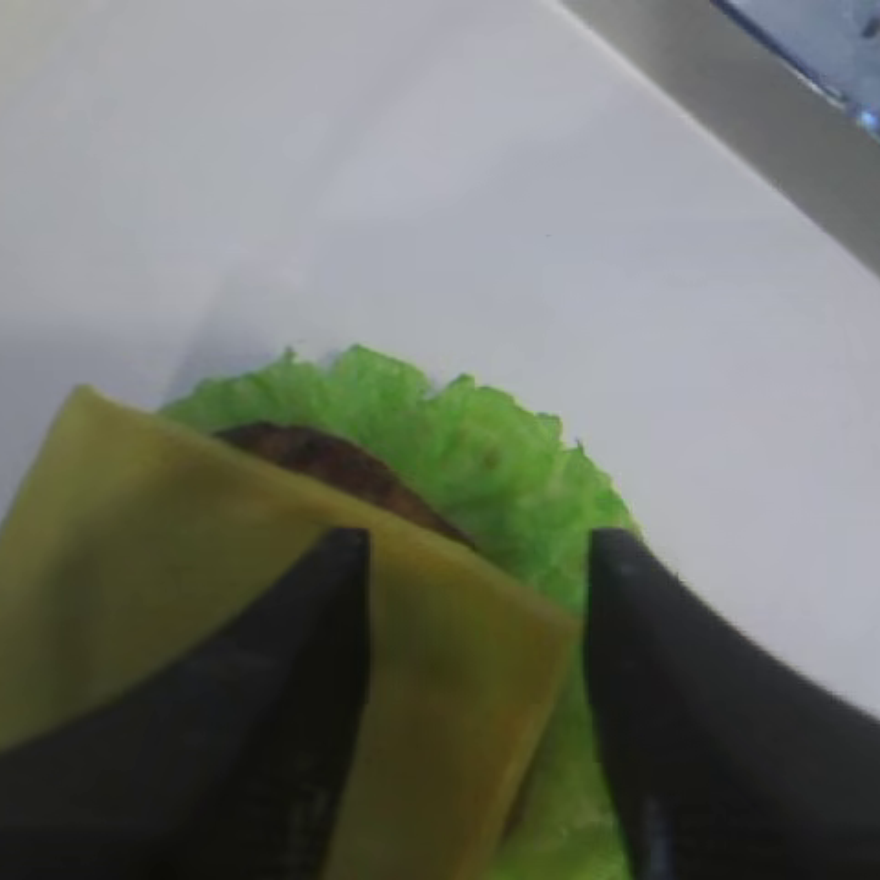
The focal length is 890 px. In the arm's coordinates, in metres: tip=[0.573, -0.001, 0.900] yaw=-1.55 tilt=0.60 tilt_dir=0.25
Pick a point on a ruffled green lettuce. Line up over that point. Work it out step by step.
Ruffled green lettuce: at (494, 459)
Going straight down, the gripper lands at: (493, 595)
Offset right in the image ≈ -0.002 m
Offset up in the image ≈ 0.025 m
Image right, in the arm's axes = (cos(yaw), sin(yaw)) = (cos(-1.55), sin(-1.55)) = (0.021, -1.000)
Image up, in the arm's axes = (-sin(yaw), cos(yaw)) = (1.000, 0.021)
Move = offset right * image right + offset up * image up = -0.002 * (0.021, -1.000) + 0.025 * (1.000, 0.021) = (0.025, 0.003) m
Goal = tip + move = (0.573, -0.001) + (0.025, 0.003) = (0.598, 0.002) m
Distance to move = sqrt(0.025^2 + 0.003^2) = 0.025 m
Already lined up (within 0.02 m)? 0.025 >= 0.02, so no
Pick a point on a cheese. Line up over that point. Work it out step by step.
Cheese: at (219, 604)
Going straight down, the gripper lands at: (493, 595)
Offset right in the image ≈ -0.043 m
Offset up in the image ≈ -0.001 m
Image right, in the arm's axes = (cos(yaw), sin(yaw)) = (cos(-1.55), sin(-1.55)) = (0.021, -1.000)
Image up, in the arm's axes = (-sin(yaw), cos(yaw)) = (1.000, 0.021)
Move = offset right * image right + offset up * image up = -0.043 * (0.021, -1.000) + (-0.001) * (1.000, 0.021) = (-0.002, 0.043) m
Goal = tip + move = (0.573, -0.001) + (-0.002, 0.043) = (0.571, 0.042) m
Distance to move = sqrt((-0.002)^2 + 0.043^2) = 0.043 m
Already lined up (within 0.02 m)? 0.043 >= 0.02, so no
